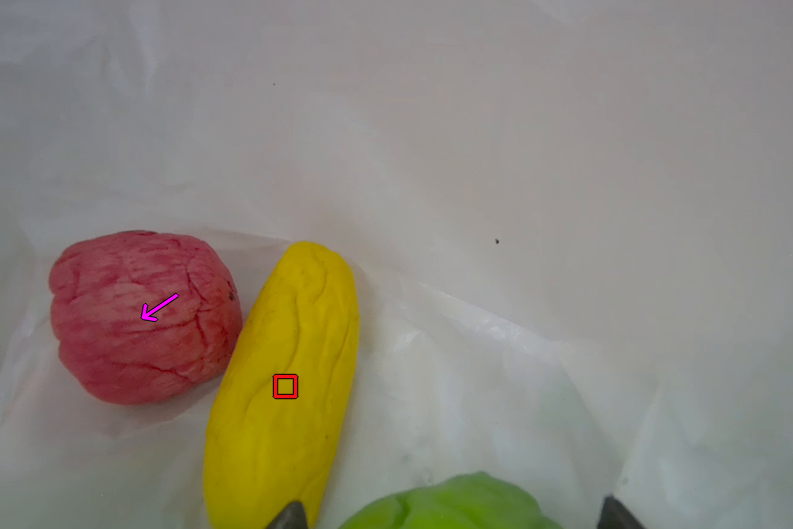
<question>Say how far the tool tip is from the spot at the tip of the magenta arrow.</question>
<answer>About 148 mm</answer>
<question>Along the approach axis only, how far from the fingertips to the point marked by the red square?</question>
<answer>About 64 mm</answer>
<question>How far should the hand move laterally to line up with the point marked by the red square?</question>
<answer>Left 63 mm</answer>
